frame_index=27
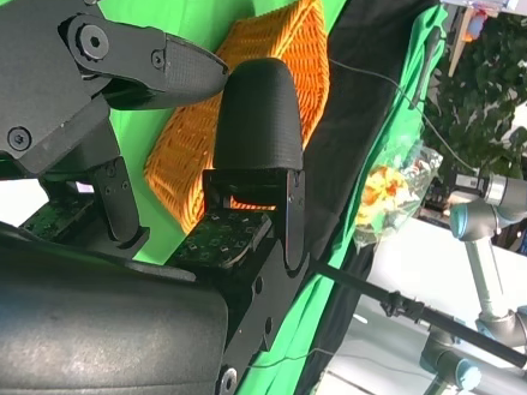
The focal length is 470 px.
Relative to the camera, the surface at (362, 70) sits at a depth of 1139 mm.
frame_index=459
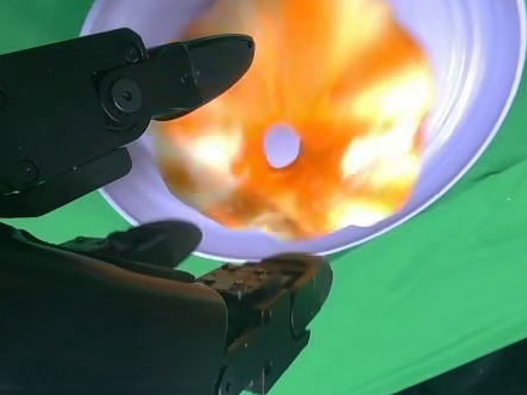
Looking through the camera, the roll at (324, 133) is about 177 mm away.
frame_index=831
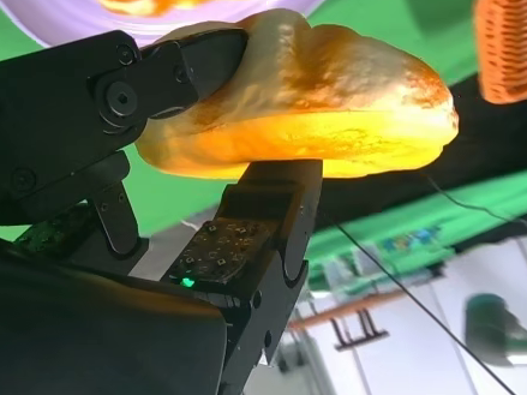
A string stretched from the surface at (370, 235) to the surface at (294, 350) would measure 682 mm.
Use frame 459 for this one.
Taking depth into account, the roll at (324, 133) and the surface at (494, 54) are 99 mm apart.
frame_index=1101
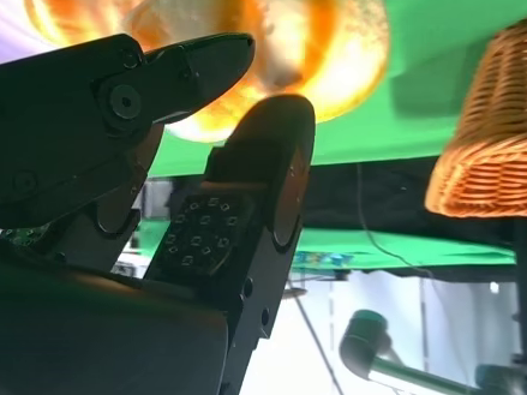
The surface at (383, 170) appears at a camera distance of 810 mm.
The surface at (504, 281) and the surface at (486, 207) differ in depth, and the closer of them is the surface at (486, 207).
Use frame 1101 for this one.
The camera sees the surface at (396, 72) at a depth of 311 mm.
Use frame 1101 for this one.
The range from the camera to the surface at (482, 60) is 271 mm.
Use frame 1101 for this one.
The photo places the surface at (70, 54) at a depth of 100 mm.
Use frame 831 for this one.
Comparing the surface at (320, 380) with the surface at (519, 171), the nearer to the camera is the surface at (519, 171).
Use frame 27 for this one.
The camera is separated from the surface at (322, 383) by 1868 mm.
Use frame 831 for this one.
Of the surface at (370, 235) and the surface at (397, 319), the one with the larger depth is the surface at (397, 319).
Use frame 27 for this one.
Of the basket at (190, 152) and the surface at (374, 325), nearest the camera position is the basket at (190, 152).
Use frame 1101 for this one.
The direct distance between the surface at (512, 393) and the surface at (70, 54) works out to 1445 mm.
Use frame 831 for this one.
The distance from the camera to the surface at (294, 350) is 1382 mm.
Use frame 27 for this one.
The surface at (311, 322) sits 1044 mm from the camera.
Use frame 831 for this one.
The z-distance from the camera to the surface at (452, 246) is 1195 mm.
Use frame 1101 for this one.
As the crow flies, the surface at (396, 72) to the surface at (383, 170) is 514 mm.
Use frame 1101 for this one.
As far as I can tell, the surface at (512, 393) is 1248 mm from the camera.
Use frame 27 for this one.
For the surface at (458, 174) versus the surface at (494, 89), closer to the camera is the surface at (458, 174).
